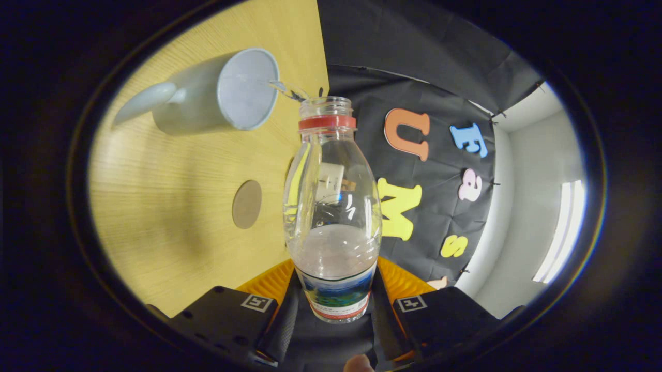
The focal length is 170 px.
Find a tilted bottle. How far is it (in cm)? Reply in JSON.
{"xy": [332, 206], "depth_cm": 8.5}
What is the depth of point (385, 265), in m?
0.120
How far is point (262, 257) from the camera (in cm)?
45.2
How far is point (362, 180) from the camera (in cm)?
8.9
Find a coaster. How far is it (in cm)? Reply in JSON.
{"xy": [246, 203], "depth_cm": 34.4}
